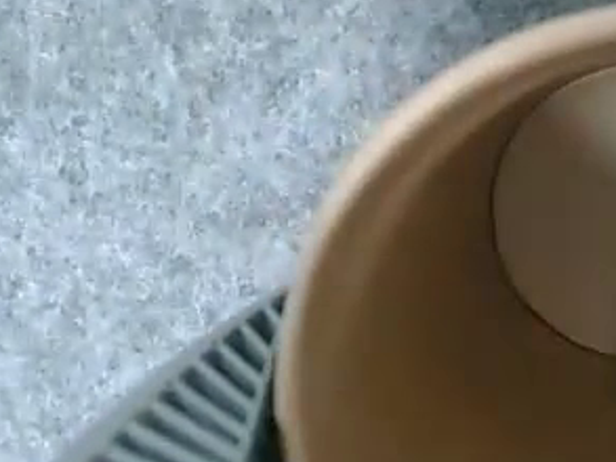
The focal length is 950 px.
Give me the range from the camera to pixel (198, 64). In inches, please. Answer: 7.8 inches.
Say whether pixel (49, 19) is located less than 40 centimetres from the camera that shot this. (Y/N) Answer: Y.
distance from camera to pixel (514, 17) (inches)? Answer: 6.7 inches.
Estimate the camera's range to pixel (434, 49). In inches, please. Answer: 7.0 inches.
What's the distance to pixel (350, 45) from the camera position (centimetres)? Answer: 18.4 centimetres.
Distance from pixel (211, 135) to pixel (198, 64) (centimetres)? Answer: 1.5 centimetres.
